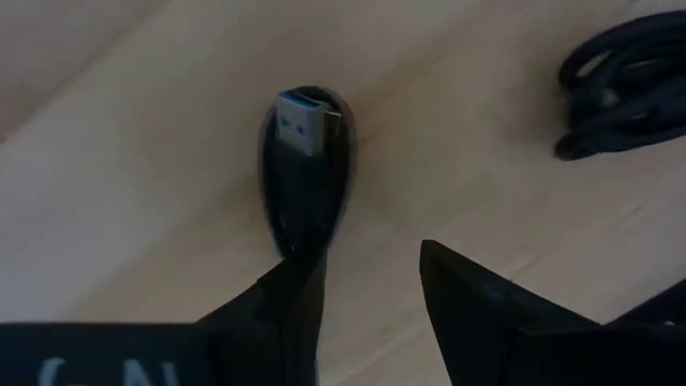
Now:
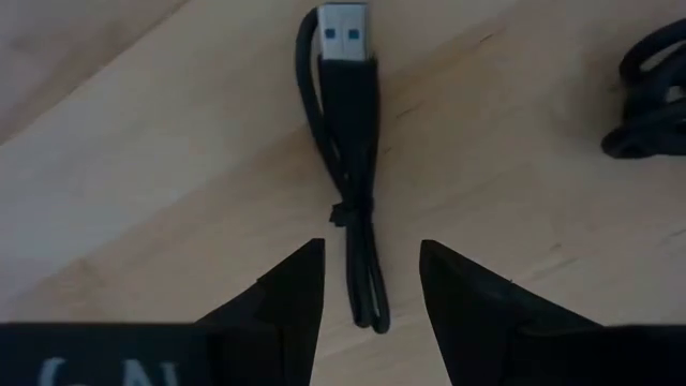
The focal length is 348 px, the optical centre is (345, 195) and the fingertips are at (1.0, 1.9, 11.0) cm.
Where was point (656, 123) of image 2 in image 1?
[601, 128]
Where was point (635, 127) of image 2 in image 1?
[582, 132]
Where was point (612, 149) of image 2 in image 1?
[565, 154]
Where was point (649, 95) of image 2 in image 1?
[590, 102]
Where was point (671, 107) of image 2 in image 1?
[612, 112]
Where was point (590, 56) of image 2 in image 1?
[528, 64]
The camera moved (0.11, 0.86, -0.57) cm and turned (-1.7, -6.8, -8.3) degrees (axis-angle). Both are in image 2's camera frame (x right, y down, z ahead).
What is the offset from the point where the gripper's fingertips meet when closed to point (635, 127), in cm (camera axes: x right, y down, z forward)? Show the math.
Match in image 1: (582, 132)
Lens distortion: small
Corrected for the turn = (582, 132) rotated by (1.7, 6.8, 8.3) degrees = (658, 156)
Disparity in y = 156 - 127 = 29 px
Pixels from centre = 156 - 195 = -39 px
Depth = (focal length · move down - pixels from centre · move ahead) / disparity = (348 · 0.86 - (-39) · (-0.57)) / 29 = (299.28 - 22.23) / 29 = 277.05 / 29 = 9.6 cm
Right of the camera = (x - centre x) · depth / focal length = (635 - 345) · 9.6 / 348 = 8.0 cm
Down from the camera = (y - centre y) · depth / focal length = (127 - 195) · 9.6 / 348 = -1.9 cm
From the fingertips = (right, down, depth) - fingertips = (8.0, -1.9, 9.6) - (1.0, 1.9, 11.0) = (7.0, -3.8, -1.4) cm
Between the fingers? no
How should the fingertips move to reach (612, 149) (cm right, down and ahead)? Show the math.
Match in image 1: (565, 154)
Lens distortion: small
Corrected for the turn = (565, 154) rotated by (1.7, 6.8, 8.3) degrees = (633, 178)
Disparity in y = 178 - 149 = 29 px
Pixels from centre = 178 - 195 = -17 px
Depth = (focal length · move down - pixels from centre · move ahead) / disparity = (348 · 0.86 - (-17) · (-0.57)) / 29 = (299.28 - 9.69) / 29 = 289.59 / 29 = 10.0 cm
Right of the camera ≈ 7.8 cm
Down from the camera ≈ -1.3 cm
From the fingertips = (right, down, depth) - fingertips = (7.8, -1.3, 10.0) - (1.0, 1.9, 11.0) = (6.8, -3.2, -1.0) cm
Between the fingers? no
